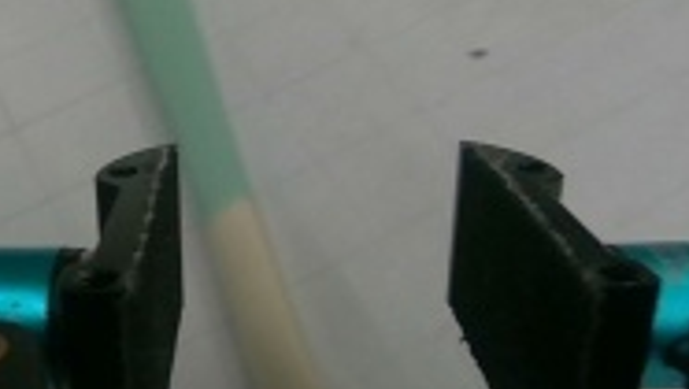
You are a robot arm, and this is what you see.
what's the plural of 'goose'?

geese

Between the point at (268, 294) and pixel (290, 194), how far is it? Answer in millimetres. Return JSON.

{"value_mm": 21}

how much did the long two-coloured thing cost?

can't tell from the photo

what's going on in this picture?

two black gripper fingers are held open above a pale surface, with a blurry green and beige stick-like object lying below them.

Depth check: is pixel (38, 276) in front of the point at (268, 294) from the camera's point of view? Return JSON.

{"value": true}

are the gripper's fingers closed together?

no, they're apart

